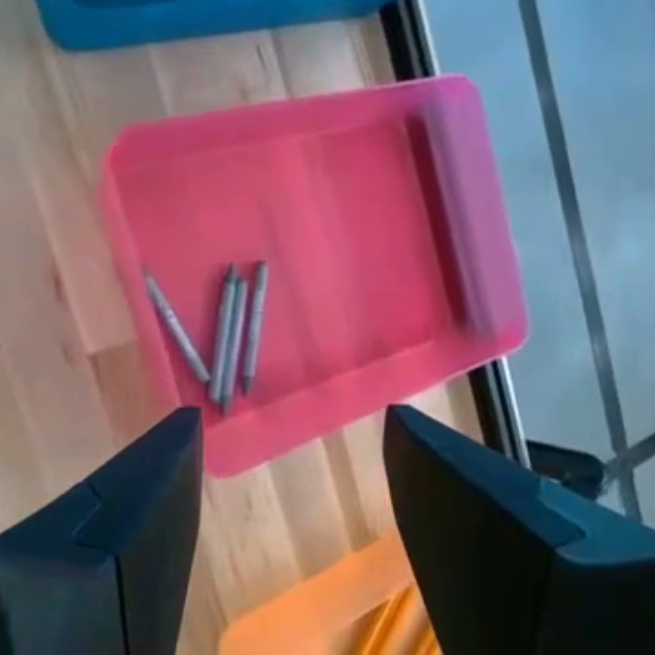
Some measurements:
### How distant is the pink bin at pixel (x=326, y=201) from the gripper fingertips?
32.7 cm

